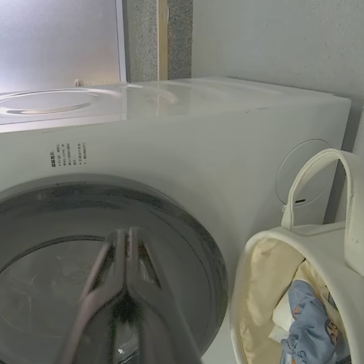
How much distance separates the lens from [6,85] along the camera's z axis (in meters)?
1.14

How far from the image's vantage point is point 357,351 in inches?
12.79

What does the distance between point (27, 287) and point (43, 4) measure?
40.92 inches

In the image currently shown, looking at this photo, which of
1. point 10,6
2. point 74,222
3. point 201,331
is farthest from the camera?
point 10,6

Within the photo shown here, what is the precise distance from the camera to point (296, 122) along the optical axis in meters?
0.48

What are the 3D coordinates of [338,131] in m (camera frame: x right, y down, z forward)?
(0.215, -0.070, 0.506)

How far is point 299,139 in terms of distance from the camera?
1.606 ft

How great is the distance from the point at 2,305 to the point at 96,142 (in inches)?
11.37

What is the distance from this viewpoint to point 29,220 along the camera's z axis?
14.80 inches

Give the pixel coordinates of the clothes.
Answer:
(308, 332)

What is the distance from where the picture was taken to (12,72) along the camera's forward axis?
1133mm

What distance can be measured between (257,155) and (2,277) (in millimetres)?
392

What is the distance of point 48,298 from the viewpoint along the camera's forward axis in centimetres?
49.2

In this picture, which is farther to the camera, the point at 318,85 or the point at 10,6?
the point at 10,6

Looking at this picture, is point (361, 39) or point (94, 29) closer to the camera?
point (361, 39)

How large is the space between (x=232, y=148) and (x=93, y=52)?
95.8 centimetres

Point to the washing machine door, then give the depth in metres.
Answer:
(2, 319), 0.468 metres

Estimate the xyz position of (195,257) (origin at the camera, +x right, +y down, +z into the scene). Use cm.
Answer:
(1.7, 10.5, 46.9)

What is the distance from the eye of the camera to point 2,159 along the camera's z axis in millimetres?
381
